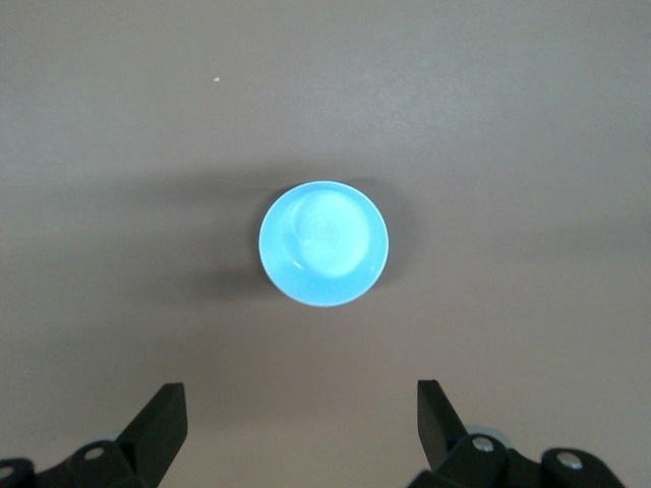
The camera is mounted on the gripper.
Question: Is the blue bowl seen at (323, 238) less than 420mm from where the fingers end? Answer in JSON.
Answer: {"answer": true}

